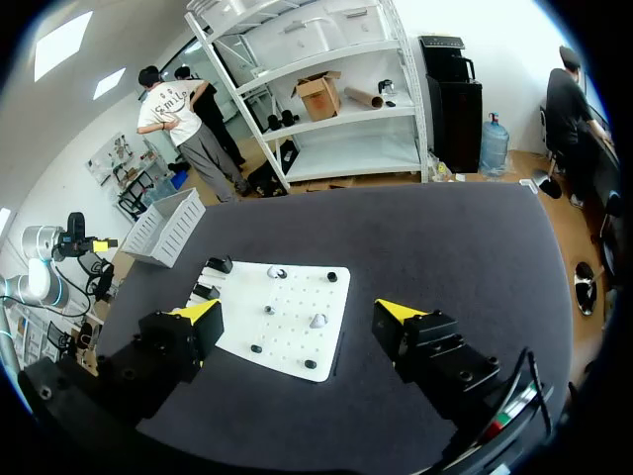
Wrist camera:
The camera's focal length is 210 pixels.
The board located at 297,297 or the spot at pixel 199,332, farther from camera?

The board located at 297,297.

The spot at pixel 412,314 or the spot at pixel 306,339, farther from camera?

The spot at pixel 306,339.

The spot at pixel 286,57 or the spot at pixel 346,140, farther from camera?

The spot at pixel 346,140.

